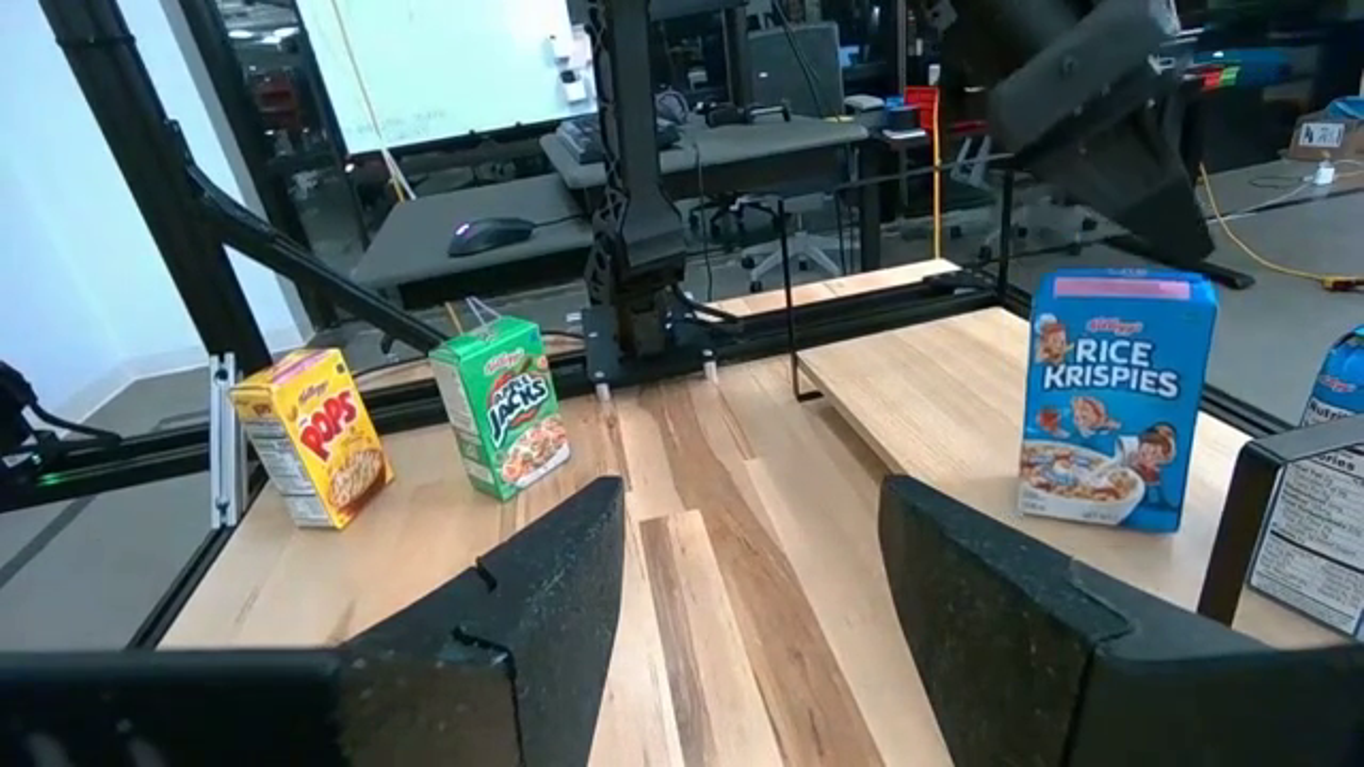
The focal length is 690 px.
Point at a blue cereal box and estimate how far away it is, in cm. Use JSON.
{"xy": [1124, 320], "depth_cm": 31.8}
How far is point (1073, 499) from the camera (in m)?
0.365
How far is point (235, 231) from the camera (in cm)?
57.5
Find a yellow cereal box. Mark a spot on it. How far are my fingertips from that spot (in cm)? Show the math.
Where the fingertips would meet: pixel (764, 499), depth ≈ 10.9 cm
Yellow cereal box: pixel (301, 408), depth ≈ 49.9 cm
Forward = object depth − fingertip depth = 49.9 − 10.9 = 39.0 cm
Right of the fingertips ≈ -29.9 cm
Down from the fingertips ≈ 0.1 cm
Distance = √(forward² + right² + down²) = √(39.0² + (-29.9)² + 0.1²) = 49.1 cm
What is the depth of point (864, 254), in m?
2.902
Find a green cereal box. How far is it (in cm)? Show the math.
Location: (491, 365)
Opposite edges: (453, 425), (552, 392)
Size in the image = √((552 − 453)² + (425 − 392)²) = 104 px
True size ≈ 7.8 cm
Depth = focal length × true size / size in the image = 690 × 7.8 / 104 = 51.8 cm
